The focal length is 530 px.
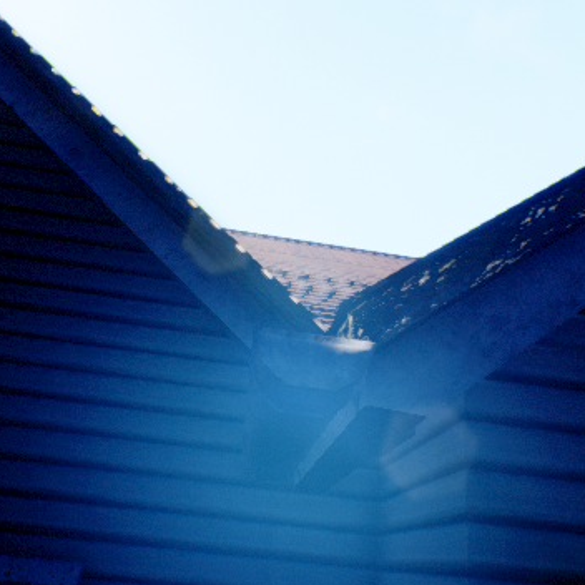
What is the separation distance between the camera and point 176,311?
3145mm

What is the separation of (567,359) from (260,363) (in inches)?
53.8

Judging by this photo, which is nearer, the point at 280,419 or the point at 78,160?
the point at 280,419

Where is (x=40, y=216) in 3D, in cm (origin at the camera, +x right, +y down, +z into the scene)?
(-154, -44, 334)

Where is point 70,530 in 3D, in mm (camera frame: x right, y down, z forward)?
(-1083, 1175, 2554)

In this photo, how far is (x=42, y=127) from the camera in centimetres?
314

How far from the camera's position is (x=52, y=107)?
3212mm

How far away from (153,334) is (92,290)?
462 mm

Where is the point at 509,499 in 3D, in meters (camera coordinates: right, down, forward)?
(0.72, 0.70, 1.70)

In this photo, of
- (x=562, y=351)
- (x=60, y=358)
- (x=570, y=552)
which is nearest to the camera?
(x=570, y=552)

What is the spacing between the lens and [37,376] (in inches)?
114

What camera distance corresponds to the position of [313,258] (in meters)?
7.78

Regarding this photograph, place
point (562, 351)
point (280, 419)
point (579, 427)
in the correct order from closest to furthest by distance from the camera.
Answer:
point (280, 419), point (579, 427), point (562, 351)

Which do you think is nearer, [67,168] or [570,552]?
[570,552]

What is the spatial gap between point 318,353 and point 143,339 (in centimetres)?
210

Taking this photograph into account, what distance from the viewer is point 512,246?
4.66 feet

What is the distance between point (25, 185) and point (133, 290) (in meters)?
1.01

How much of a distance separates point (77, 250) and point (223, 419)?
53.9 inches

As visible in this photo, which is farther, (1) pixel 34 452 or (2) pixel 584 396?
(1) pixel 34 452

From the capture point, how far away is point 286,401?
1233 millimetres

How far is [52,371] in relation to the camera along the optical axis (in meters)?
2.91

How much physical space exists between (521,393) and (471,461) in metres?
0.33

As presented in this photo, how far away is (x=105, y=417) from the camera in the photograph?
9.25ft
